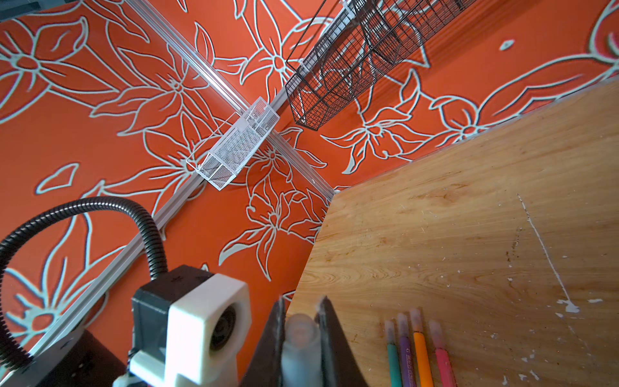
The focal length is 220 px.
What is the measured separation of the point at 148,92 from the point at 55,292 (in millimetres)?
494

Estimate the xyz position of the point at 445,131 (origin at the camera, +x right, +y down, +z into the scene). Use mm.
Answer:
(373, -136, 566)

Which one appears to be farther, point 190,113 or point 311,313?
point 190,113

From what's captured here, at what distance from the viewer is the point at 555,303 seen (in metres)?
0.255

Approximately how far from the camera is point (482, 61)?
1.453 feet

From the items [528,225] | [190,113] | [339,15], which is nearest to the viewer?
[528,225]

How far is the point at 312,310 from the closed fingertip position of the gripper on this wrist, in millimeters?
520

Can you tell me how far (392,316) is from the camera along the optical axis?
39.1 centimetres

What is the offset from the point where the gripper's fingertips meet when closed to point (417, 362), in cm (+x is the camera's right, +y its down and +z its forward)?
(17.2, 19.3, 22.7)

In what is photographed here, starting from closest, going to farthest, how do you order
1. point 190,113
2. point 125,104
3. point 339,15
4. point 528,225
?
point 528,225 → point 339,15 → point 125,104 → point 190,113

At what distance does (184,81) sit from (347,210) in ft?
2.170

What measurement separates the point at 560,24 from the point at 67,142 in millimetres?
997

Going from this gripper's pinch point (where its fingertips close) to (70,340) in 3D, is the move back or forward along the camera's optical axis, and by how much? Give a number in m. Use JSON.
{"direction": "forward", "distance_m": 0.043}

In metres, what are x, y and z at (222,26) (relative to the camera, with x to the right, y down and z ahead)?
(-0.227, -0.429, 0.617)

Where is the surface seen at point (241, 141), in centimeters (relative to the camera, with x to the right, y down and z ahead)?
(-17.0, -11.8, 60.3)

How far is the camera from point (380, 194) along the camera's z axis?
2.129 feet

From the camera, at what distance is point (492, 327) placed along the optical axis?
0.927 feet

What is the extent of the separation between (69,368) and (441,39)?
653mm

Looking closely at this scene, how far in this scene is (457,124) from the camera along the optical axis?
54.1cm

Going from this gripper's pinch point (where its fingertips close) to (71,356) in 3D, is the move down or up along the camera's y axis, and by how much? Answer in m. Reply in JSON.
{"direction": "down", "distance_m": 0.041}

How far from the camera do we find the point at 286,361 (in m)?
0.062

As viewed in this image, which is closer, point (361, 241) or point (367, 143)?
point (361, 241)

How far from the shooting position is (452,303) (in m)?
0.334

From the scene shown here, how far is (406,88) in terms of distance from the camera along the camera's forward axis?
537 mm

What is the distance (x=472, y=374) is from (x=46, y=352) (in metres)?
0.413

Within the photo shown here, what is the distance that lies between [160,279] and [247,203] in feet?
2.004

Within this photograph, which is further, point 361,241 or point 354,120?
point 354,120
